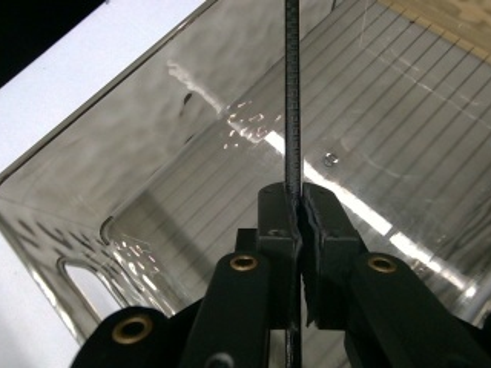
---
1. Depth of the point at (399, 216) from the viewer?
Roughly 177 millimeters.
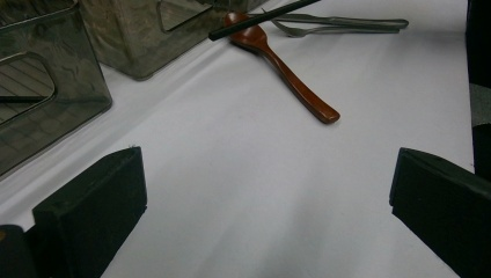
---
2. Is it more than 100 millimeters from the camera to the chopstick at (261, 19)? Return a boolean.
true
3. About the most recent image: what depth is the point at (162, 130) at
About 188 millimeters from the camera.
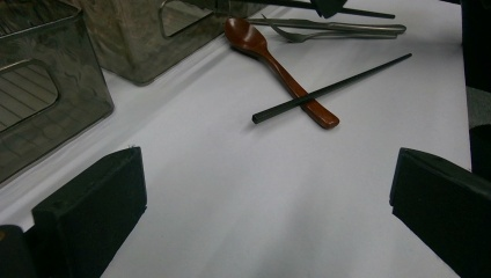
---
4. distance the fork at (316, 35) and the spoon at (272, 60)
They're about 108 millimeters apart.
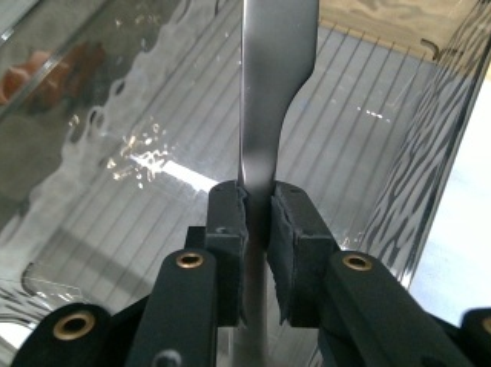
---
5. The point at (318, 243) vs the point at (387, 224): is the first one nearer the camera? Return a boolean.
true
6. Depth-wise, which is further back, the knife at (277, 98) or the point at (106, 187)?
I think the point at (106, 187).
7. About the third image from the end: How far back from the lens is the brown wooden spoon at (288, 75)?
228 millimeters.
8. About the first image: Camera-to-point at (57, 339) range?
Estimated at 193 millimeters.
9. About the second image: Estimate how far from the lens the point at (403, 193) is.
Maybe 74 millimeters.
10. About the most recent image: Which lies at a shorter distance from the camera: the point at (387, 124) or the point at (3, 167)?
That would be the point at (3, 167).
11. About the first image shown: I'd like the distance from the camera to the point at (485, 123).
Roughly 183 millimeters.
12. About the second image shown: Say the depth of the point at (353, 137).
Roughly 195 millimeters from the viewpoint.
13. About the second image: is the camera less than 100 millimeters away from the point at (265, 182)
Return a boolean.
false
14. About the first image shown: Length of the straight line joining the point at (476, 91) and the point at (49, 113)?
I get 285 millimeters.
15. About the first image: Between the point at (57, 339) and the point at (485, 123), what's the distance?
It comes to 274 millimeters.
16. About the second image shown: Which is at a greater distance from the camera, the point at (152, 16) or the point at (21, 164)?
The point at (152, 16) is deeper.
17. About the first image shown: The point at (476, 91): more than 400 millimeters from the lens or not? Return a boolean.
false
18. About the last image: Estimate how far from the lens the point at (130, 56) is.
175 millimeters, roughly.
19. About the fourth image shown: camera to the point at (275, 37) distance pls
About 94 millimeters from the camera.
